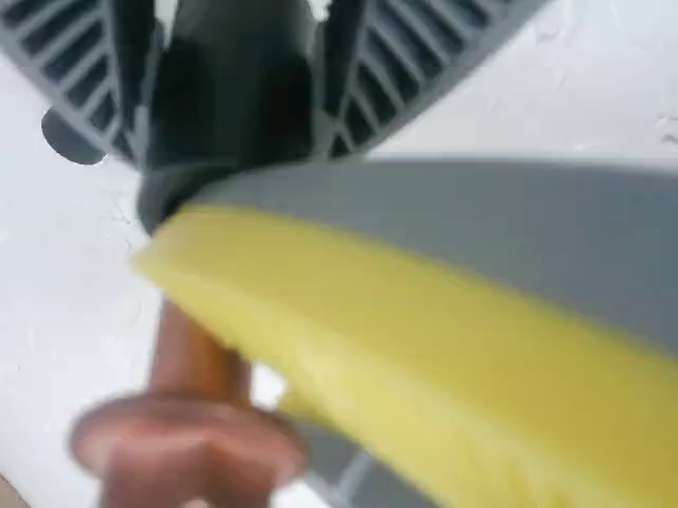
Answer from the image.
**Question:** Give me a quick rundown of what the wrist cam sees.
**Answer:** Two dark ribbed fingers come in from the top with a dark cylindrical piece between them, over a scuffed white surface. A blurry grey piece with a thick yellow layer cuts across the right side. A reddish-brown flanged part sits at the lower left.

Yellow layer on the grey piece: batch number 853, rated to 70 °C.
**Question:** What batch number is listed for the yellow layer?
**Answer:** The yellow layer is batch number 853.

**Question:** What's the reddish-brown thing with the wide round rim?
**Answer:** A flanged cylindrical part

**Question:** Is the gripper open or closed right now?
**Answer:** It's partly open, with a dark cylindrical piece between the fingers.

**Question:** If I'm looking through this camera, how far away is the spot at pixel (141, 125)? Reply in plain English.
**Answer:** In this image, the depth of the spot at pixel (141, 125) is roughly 4.6 in.

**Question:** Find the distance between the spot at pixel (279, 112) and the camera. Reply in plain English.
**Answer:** In this image, the depth of the spot at pixel (279, 112) is roughly 4.4 in.

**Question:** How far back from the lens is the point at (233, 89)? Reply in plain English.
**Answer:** Judging by eye, the point at (233, 89) is 4.3 in from the camera.

